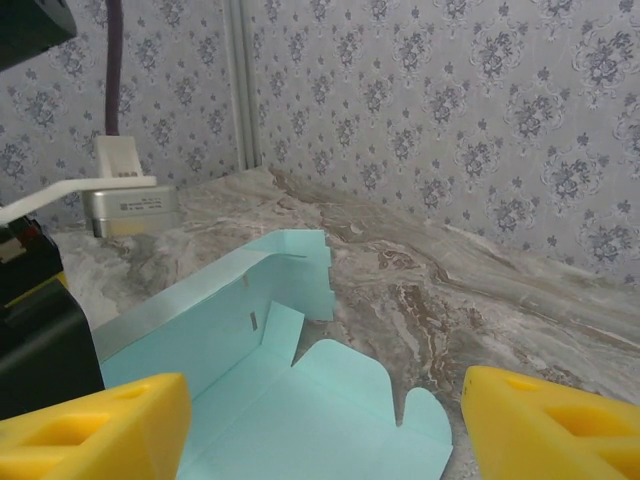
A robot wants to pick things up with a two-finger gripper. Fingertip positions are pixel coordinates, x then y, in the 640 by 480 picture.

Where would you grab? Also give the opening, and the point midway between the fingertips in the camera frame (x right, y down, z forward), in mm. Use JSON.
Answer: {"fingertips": [[421, 424], [438, 394]], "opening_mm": 32, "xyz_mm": [82, 128, 294]}

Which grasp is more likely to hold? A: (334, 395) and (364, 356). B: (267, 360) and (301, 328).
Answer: A

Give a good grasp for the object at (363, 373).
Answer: [[332, 402], [382, 358]]

